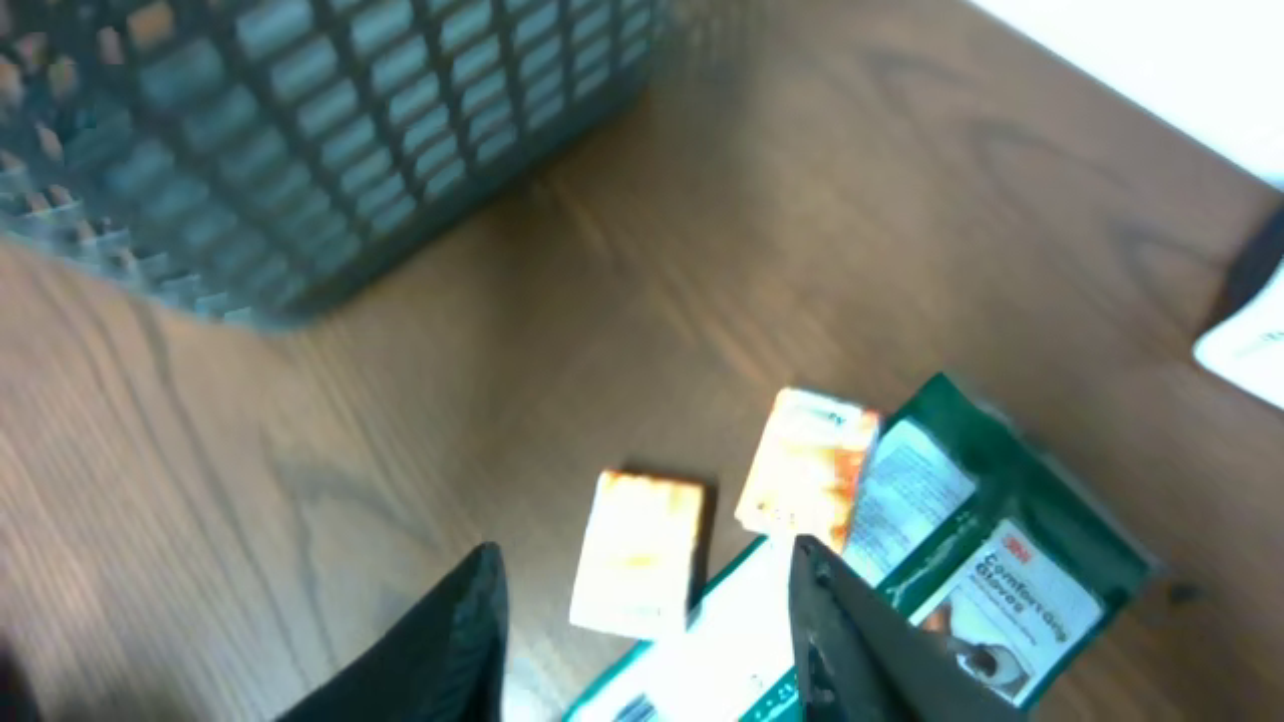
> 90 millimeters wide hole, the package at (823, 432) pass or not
yes
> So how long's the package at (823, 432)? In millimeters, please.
It comes to about 73 millimeters.
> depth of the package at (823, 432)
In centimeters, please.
32.9 centimeters, roughly.
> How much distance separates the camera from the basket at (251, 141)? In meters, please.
The camera is 0.258 meters from the basket at (251, 141).
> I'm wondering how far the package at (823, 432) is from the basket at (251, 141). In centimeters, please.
About 28.7 centimeters.
